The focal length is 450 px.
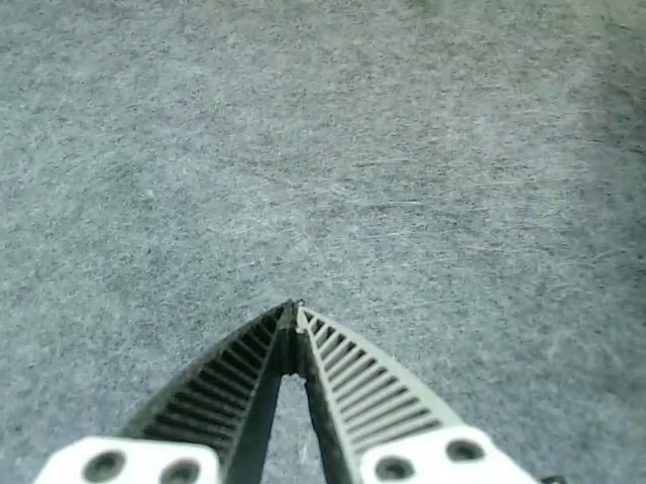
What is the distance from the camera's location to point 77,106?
0.25 m

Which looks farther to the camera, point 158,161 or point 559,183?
point 158,161

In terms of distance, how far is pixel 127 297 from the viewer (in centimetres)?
19.6

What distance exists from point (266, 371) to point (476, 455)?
0.159ft

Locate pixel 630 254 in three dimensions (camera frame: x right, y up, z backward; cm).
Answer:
(12.6, -0.6, -18.7)

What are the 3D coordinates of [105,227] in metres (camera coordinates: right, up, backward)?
(-0.102, 0.006, -0.214)

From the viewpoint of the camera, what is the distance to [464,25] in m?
0.26

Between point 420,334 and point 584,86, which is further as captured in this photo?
point 584,86

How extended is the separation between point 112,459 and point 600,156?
223 millimetres

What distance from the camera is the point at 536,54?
24.2 centimetres

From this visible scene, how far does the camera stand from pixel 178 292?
0.640ft

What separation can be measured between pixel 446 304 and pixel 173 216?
129mm

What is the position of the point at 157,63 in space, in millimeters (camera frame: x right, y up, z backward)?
(-95, 102, -263)

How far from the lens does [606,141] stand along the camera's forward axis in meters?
0.21

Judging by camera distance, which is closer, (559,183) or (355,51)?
(559,183)

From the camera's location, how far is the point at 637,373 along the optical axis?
0.17 m

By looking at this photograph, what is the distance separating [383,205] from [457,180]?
0.120 ft

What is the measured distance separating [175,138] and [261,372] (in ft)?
0.56

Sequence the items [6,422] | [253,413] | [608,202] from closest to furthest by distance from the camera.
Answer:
[253,413], [6,422], [608,202]

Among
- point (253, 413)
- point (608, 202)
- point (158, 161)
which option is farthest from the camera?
point (158, 161)

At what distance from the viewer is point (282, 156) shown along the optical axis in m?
0.23

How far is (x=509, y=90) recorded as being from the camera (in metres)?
0.23

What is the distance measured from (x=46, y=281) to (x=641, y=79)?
0.988 feet
